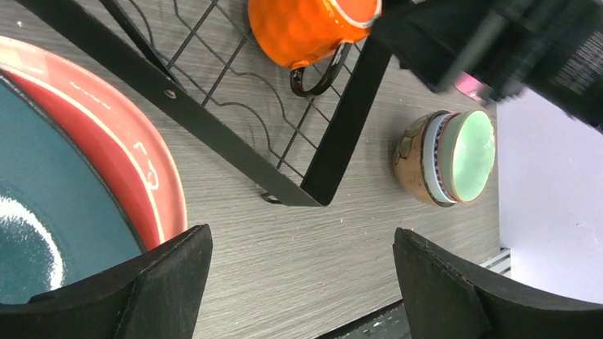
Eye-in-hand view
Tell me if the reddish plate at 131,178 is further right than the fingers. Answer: no
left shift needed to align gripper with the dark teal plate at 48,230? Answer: yes
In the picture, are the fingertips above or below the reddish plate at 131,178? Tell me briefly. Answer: In the picture, the fingertips are below the reddish plate at 131,178.
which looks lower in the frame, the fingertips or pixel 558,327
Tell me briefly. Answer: In the frame, pixel 558,327 appears lower than the fingertips.
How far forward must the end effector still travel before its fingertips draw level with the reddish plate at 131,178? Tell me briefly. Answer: Around 52 millimetres to go.
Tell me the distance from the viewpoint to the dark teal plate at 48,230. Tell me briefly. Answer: It's about 176 millimetres away.
